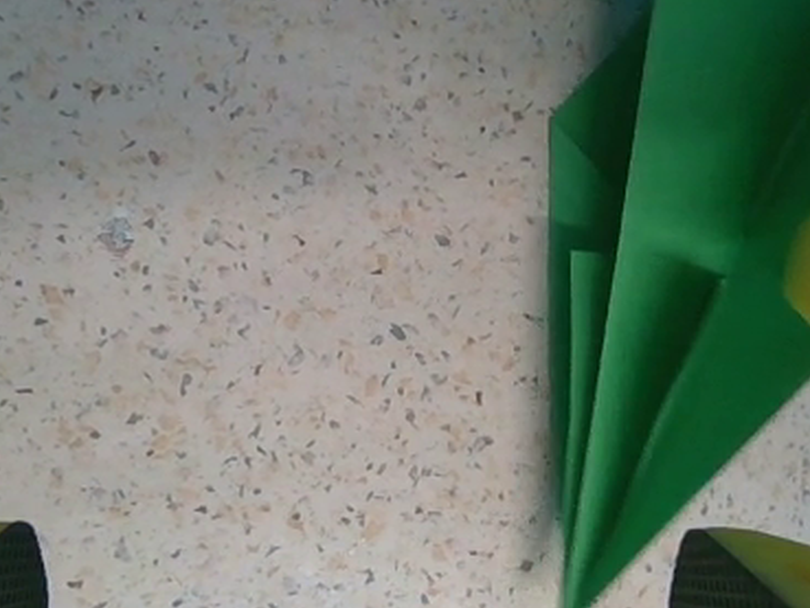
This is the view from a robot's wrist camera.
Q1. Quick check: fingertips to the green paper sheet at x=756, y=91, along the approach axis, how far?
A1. Approximately 6in.

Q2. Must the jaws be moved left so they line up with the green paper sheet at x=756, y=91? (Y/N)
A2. N

